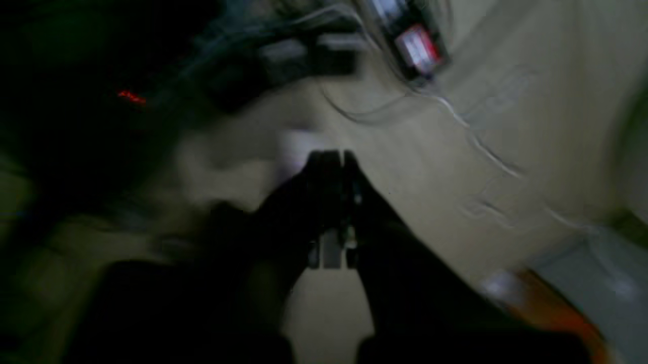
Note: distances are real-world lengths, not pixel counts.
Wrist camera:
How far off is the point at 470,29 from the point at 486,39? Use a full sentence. Measured in 3D, the distance from the point at 486,39 to the point at 470,29 is 0.7 inches.
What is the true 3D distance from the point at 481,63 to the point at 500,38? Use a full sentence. From the point at 481,63 to the point at 500,38 it is 0.9 inches.
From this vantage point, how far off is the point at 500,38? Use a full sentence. In camera coordinates, the point at 500,38 has a depth of 8.7 inches.
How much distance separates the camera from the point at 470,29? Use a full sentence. Relative to the camera, the point at 470,29 sits at a depth of 8.4 inches.
